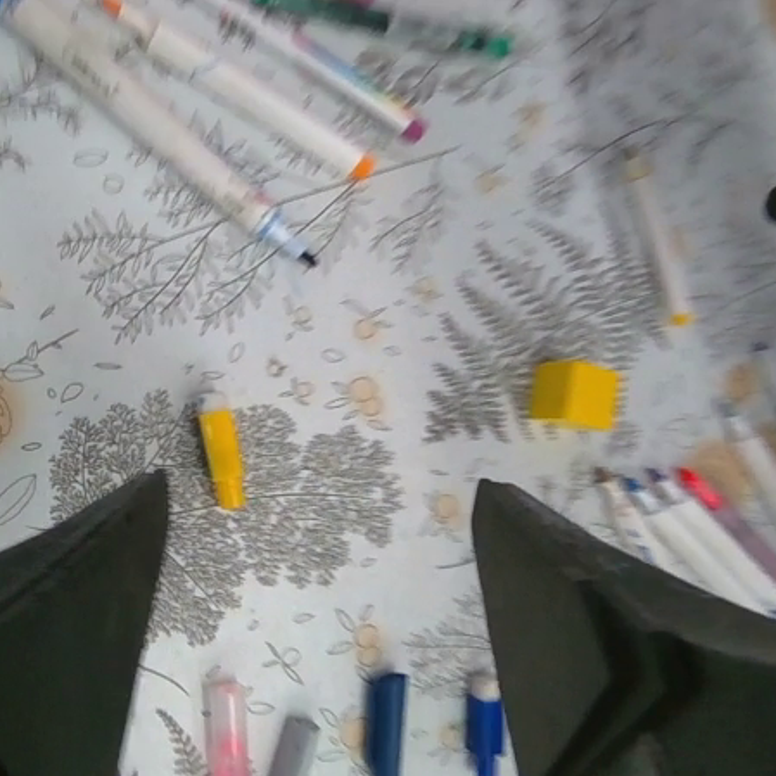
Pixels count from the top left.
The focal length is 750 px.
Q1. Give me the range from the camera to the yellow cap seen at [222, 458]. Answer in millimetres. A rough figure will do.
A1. About 257 millimetres.

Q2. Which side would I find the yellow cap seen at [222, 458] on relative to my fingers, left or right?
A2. Looks like left.

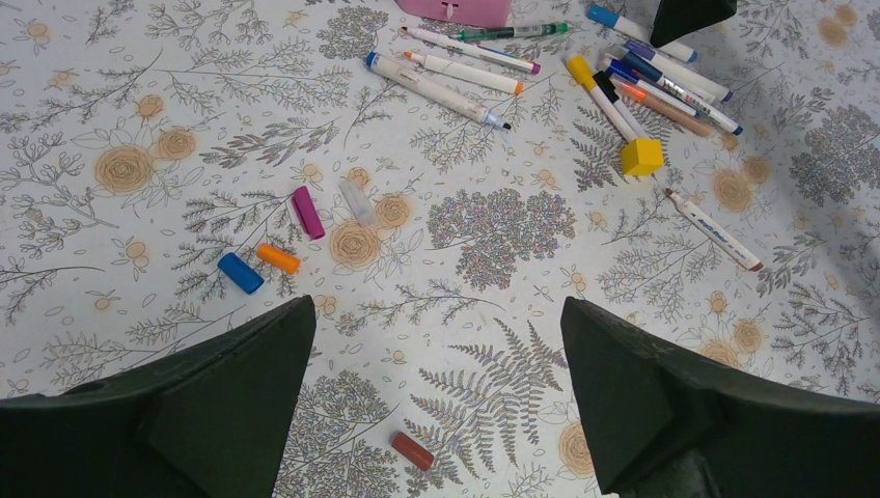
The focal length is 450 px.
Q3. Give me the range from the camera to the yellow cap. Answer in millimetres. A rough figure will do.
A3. About 395 millimetres.

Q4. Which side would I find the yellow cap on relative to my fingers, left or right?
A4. Looks like right.

